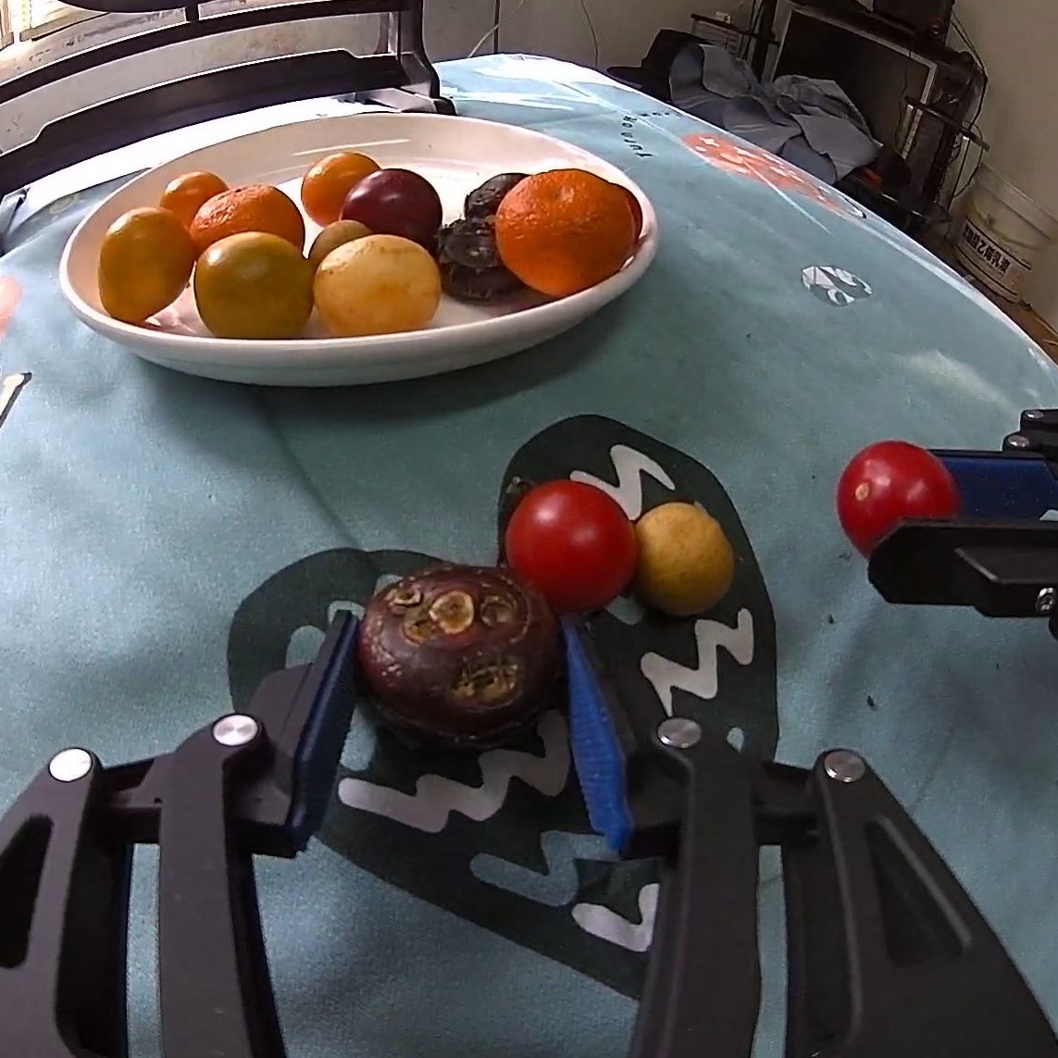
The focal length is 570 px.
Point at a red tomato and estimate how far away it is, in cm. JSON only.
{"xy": [571, 537], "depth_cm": 12.0}
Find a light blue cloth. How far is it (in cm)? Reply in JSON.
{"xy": [26, 600], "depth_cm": 11.9}
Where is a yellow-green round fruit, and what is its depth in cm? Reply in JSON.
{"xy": [252, 282], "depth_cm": 15.9}
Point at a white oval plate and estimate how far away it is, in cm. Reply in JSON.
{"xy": [457, 153], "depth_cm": 29.9}
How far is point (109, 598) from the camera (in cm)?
12.4
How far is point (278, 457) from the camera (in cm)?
15.6
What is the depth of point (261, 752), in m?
0.073
